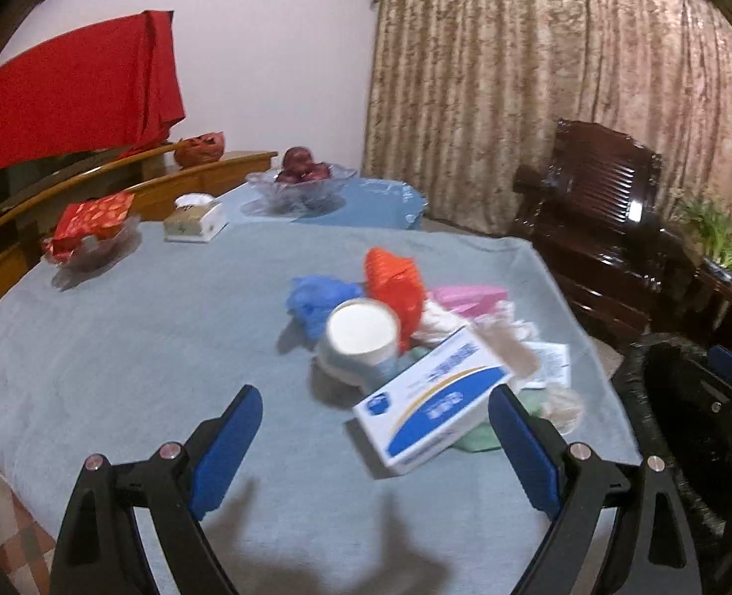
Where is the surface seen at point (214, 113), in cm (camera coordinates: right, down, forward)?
(-84.1, -101.8, 130.8)

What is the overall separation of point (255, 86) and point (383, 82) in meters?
1.169

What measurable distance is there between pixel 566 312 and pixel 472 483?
10.71 inches

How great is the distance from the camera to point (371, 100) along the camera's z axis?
7.296ft

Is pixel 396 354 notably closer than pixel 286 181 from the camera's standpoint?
Yes

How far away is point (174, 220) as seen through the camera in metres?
0.549

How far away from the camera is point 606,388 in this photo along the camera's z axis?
0.240 m

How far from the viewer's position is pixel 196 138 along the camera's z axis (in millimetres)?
1100

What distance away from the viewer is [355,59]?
1.896 m

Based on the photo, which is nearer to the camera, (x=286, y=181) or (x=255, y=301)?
(x=255, y=301)

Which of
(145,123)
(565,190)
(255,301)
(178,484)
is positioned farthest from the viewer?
(565,190)

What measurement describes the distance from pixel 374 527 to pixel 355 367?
0.406 ft

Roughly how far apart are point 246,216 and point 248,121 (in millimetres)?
1253

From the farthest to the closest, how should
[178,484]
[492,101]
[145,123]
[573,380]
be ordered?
1. [492,101]
2. [145,123]
3. [573,380]
4. [178,484]

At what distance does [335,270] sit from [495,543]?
40.1 cm

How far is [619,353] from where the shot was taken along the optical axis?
3.298 ft

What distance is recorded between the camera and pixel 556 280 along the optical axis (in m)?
1.170

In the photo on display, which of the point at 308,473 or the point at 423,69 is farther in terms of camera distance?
the point at 423,69

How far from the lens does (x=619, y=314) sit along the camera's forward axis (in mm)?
994

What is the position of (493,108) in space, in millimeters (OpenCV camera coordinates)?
(879, -1337, 1707)

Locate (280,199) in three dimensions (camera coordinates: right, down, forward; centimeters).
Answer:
(-20.2, -23.1, 67.5)

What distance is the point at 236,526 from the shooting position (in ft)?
0.510

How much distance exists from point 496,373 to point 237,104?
1878 mm
